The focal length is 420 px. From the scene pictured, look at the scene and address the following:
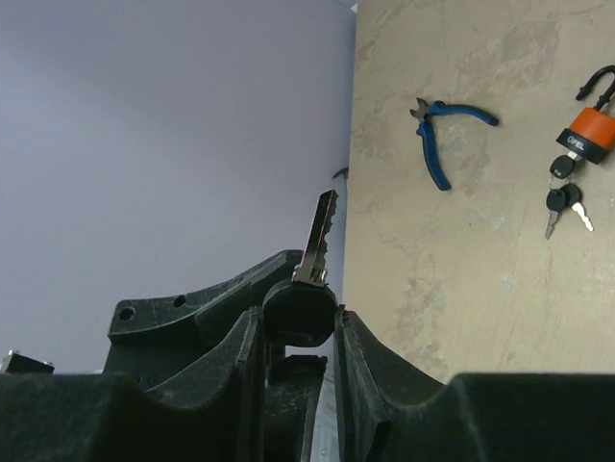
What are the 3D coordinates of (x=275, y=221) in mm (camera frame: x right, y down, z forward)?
(-58, -16, 758)

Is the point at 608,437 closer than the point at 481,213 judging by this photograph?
Yes

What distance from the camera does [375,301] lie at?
694mm

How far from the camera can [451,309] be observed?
55.6cm

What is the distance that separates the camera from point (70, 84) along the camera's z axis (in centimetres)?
60.4

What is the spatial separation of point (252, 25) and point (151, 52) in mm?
192

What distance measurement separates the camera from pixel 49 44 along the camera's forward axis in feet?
1.946

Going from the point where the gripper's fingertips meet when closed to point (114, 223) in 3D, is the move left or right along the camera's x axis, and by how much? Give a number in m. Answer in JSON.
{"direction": "left", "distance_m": 0.288}

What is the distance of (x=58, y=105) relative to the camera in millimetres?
596

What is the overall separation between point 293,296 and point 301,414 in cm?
5.5

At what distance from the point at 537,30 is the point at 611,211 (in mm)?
232

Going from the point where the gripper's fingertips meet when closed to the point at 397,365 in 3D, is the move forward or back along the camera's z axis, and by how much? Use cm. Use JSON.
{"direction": "back", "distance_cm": 5.9}

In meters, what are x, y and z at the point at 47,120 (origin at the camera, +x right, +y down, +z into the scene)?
(-0.368, -0.156, 0.589)

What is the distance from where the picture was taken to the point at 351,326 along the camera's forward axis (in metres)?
0.118

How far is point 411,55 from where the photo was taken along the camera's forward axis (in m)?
0.669

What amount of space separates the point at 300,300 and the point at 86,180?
0.578 metres

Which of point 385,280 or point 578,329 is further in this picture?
point 385,280

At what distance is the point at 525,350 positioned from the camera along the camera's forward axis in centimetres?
46.1

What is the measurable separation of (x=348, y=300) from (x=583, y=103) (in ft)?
1.544

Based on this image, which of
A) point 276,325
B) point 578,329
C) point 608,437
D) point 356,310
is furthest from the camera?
point 356,310

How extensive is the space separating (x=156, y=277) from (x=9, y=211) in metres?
0.216

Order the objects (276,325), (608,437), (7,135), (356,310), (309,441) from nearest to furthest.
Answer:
(608,437) < (276,325) < (309,441) < (7,135) < (356,310)

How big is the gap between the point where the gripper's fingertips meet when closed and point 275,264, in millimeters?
34

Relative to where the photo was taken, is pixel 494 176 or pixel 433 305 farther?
pixel 433 305

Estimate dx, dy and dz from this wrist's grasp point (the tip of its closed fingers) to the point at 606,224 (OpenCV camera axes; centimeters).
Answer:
(29.3, -3.4, 25.3)

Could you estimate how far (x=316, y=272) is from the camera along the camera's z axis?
14.2cm

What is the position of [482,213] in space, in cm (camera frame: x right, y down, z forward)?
(22.2, -2.2, 52.7)
